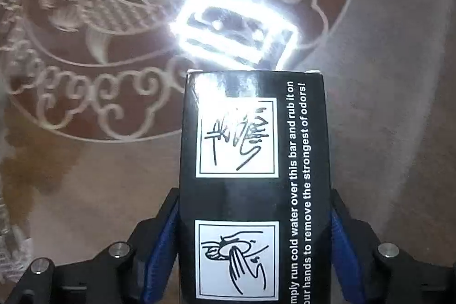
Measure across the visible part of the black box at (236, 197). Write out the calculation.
Actual span ≈ 5.5 cm
Edges: (179, 197), (330, 197)
Span in pixels = 330 − 179 = 151 px
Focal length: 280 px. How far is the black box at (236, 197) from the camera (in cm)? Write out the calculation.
Depth = focal length × actual span / span in pixels = 280 × 5.5 / 151 = 10.2 cm
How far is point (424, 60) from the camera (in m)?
0.163
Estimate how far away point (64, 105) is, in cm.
18.2
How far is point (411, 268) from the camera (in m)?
0.063
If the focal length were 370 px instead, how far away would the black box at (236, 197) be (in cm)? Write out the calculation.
Depth = focal length × actual span / span in pixels = 370 × 5.5 / 151 = 13.5 cm
